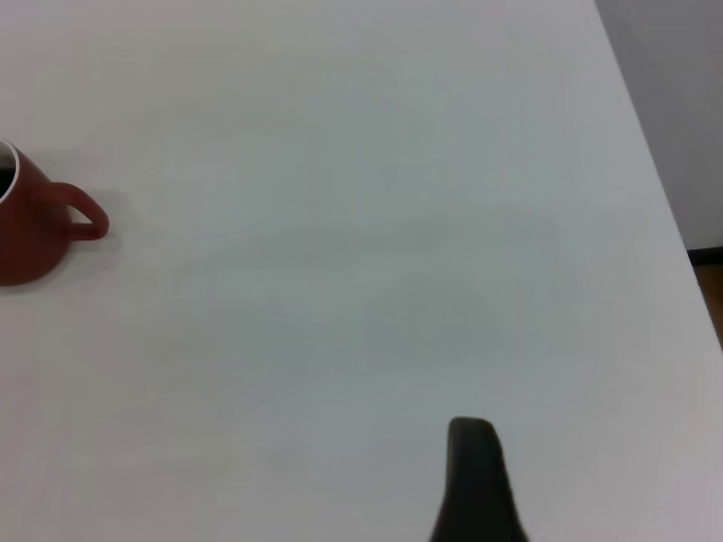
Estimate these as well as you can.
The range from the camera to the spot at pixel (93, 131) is 61.2 cm.
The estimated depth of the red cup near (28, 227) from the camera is 49.5 cm.
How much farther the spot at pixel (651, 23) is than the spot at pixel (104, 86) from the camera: 18.0 cm.
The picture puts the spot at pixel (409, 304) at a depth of 53.0 cm.
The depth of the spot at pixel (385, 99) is 63.3 cm.
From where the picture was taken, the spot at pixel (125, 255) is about 55.1 cm away.
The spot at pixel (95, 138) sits 60.8 cm from the camera.
